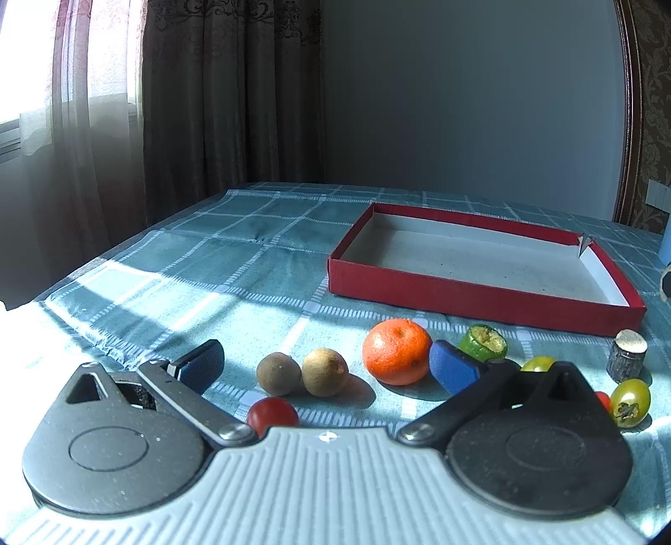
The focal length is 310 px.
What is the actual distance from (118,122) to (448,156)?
111.2cm

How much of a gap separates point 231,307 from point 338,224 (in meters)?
0.23

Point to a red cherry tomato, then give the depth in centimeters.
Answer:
(272, 415), 13.4 centimeters

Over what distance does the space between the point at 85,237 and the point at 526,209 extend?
1.00 metres

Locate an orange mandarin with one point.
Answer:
(396, 352)

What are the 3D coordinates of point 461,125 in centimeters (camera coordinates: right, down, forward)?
(49.8, -52.4, 100.9)

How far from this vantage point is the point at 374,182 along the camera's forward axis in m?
1.29

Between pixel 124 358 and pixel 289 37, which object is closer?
pixel 124 358

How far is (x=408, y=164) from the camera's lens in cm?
118.0

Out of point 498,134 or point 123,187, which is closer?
point 123,187

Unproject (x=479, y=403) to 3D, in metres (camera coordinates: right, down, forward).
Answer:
(0.040, 0.036, 0.070)

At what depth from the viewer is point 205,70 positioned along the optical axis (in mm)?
715

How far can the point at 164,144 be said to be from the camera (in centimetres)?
74.9

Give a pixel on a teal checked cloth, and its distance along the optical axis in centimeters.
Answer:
[234, 259], 33.7 centimeters

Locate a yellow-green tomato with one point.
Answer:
(628,401)

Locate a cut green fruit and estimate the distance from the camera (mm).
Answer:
(482,342), 176 mm

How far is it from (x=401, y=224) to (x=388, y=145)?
0.91 meters

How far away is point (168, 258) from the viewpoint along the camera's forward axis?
342 mm

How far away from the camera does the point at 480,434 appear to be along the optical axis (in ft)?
0.18

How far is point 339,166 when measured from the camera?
52.49 inches

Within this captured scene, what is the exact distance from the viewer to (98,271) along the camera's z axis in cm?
31.3

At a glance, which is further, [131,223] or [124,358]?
[131,223]
